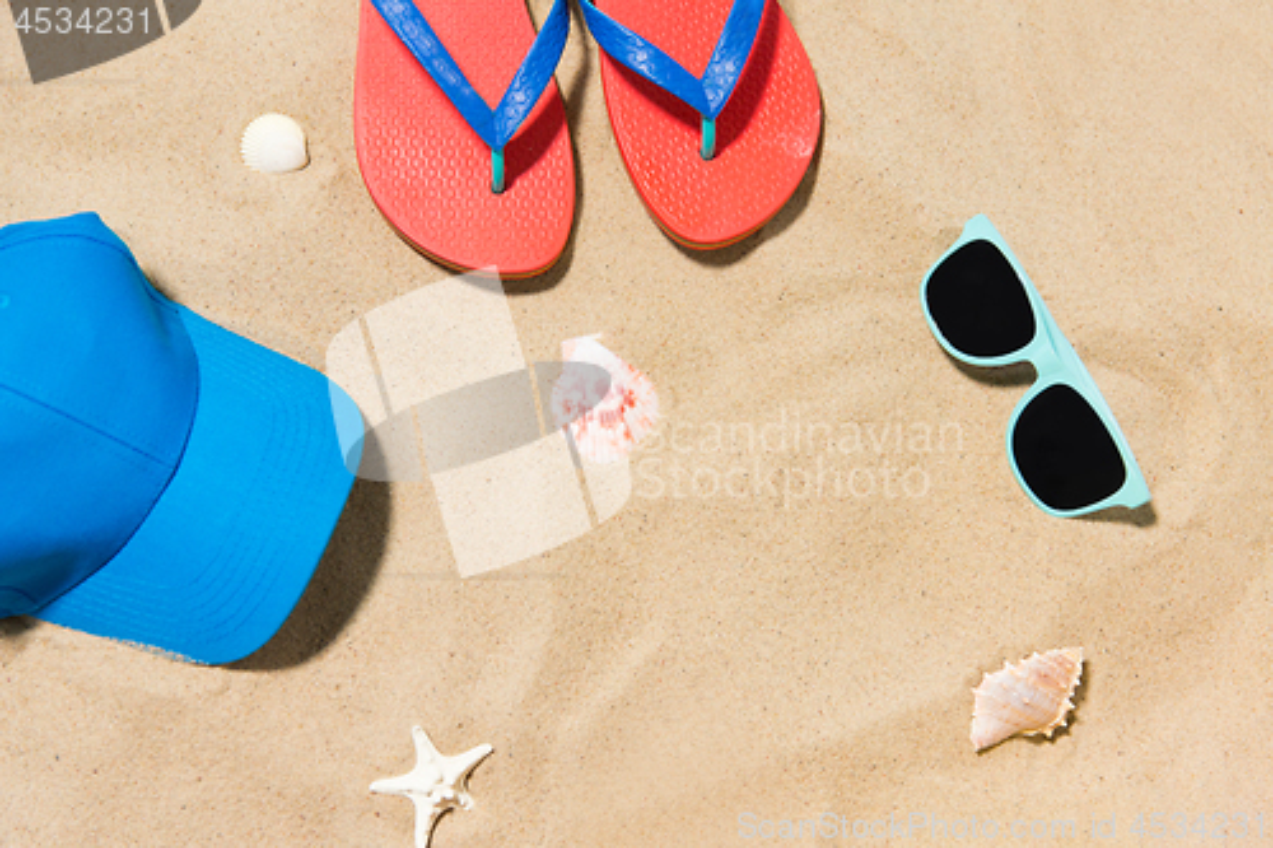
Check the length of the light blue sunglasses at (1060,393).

5.4 in

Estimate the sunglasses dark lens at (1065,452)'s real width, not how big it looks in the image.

2.1 in

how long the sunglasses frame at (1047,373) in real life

5.6 in

